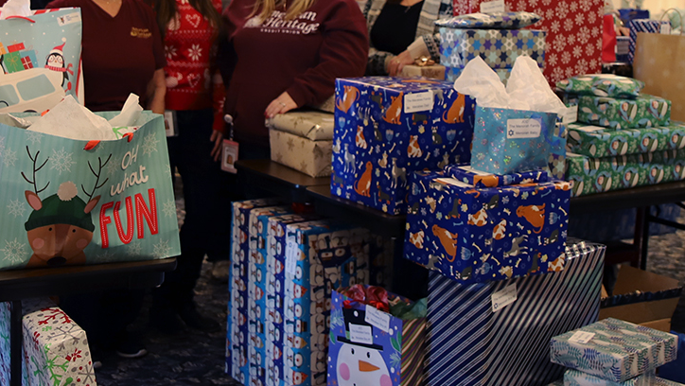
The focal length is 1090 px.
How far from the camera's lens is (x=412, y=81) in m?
3.22

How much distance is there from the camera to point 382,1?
14.4 feet

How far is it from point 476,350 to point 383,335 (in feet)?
0.81

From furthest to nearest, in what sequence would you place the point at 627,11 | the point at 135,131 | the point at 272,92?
1. the point at 627,11
2. the point at 272,92
3. the point at 135,131

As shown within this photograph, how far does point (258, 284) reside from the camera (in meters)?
3.47

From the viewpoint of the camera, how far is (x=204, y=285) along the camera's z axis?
4.79 metres

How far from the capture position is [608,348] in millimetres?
2913

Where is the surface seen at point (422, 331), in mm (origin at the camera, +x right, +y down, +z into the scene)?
(214, 376, 3046)

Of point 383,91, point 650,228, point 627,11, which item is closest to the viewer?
point 383,91

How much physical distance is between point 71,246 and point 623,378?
4.88ft

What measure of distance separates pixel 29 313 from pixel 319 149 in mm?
1342

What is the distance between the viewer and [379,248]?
345 cm

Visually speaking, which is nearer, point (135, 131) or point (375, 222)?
point (135, 131)

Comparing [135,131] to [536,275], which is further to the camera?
[536,275]

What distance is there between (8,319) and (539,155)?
1.49 m

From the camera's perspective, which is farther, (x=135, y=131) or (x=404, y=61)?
(x=404, y=61)

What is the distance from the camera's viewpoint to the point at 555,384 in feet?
10.2

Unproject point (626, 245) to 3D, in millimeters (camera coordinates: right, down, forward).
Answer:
(1109, 199, 4419)

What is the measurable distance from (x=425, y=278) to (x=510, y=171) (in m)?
0.55

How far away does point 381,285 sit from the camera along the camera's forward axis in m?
3.49

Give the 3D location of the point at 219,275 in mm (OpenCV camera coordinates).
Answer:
(-568, 375, 4977)

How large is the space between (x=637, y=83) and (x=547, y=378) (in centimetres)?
100

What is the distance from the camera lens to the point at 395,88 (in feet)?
9.87
